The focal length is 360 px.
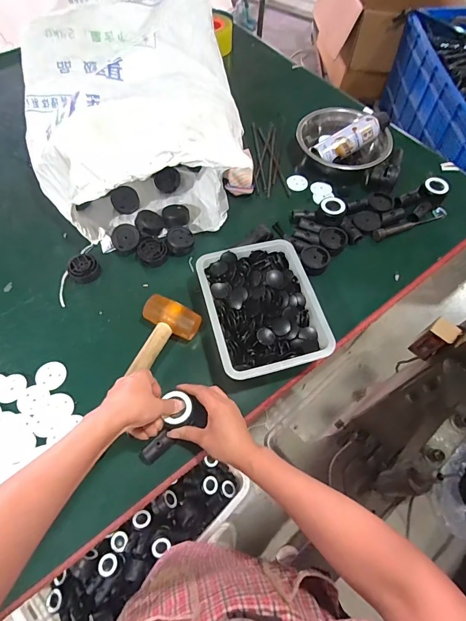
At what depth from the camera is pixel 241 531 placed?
119.8 centimetres

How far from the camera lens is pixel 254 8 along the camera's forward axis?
216.5 cm

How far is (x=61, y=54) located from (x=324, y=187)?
62.6cm

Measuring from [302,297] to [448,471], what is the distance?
15.40 inches

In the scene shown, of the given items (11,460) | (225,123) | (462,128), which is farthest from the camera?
(462,128)

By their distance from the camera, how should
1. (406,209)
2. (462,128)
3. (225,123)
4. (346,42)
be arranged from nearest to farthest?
(225,123), (406,209), (462,128), (346,42)

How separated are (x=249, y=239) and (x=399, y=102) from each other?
1.707 metres

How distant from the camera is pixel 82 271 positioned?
2.170ft

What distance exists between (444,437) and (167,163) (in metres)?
0.631

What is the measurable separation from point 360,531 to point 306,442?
96.1 cm

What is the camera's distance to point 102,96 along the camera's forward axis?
2.076 ft

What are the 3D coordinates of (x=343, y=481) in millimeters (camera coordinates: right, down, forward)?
(363, 563, 1188)

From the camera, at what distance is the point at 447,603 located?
312 mm

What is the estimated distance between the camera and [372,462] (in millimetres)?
1198

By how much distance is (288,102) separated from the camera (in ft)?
3.025

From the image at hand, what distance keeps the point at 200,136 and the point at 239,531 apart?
1.187 m

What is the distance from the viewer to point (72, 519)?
0.492m

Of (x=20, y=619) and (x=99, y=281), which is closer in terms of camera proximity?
(x=99, y=281)

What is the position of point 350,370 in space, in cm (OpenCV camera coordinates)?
(46.4, 23.7, 142.9)

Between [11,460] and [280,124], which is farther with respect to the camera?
[280,124]

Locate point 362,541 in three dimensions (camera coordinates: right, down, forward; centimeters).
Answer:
(13.3, 23.7, 37.2)

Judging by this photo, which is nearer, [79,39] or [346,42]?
[79,39]

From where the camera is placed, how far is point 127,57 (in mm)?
665
